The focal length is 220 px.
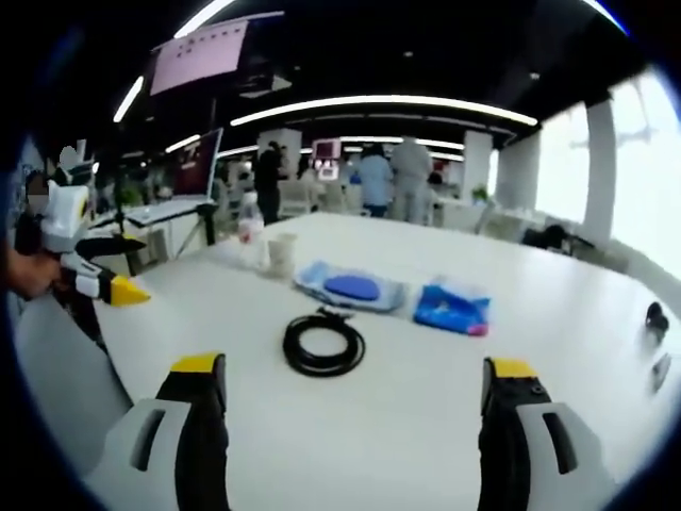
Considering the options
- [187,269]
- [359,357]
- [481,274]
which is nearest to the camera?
[359,357]

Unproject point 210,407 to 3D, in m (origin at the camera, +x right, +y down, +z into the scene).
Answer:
(-0.053, 0.056, 0.059)

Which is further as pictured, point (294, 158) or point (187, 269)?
point (294, 158)

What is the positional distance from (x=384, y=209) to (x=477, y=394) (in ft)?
8.465

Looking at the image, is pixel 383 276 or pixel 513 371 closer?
pixel 513 371

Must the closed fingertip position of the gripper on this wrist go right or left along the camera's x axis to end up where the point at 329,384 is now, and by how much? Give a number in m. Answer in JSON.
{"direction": "left", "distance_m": 0.036}

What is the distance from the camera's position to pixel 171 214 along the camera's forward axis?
1.577ft

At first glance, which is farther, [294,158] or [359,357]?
[294,158]

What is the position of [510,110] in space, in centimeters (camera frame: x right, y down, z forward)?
(311.1, -291.5, 283.9)

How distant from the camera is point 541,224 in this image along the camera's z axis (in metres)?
2.248

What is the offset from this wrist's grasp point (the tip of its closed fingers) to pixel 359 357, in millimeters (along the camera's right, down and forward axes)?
(-1, 69, 139)

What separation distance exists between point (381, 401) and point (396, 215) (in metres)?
2.648

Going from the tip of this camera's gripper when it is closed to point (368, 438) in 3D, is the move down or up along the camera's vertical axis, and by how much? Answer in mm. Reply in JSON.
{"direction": "down", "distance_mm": 113}

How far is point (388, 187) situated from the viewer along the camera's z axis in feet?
8.530

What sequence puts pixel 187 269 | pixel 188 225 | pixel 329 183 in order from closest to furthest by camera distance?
pixel 187 269 < pixel 188 225 < pixel 329 183

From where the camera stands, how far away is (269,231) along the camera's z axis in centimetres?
83.6

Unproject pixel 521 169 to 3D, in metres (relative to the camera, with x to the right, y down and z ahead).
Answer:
(3.780, -1.979, 3.638)

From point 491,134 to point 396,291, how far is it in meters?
6.198

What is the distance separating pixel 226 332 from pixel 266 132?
579.7cm

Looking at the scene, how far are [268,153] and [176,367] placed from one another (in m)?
3.738

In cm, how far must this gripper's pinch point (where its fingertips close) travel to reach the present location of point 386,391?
13.4

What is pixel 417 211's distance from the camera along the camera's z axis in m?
2.662

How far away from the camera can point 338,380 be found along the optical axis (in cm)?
23.3

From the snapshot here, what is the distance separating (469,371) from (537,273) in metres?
0.583

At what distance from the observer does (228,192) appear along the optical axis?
376.6 cm

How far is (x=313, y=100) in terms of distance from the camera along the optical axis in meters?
3.575

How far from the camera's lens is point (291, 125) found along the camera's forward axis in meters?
5.065
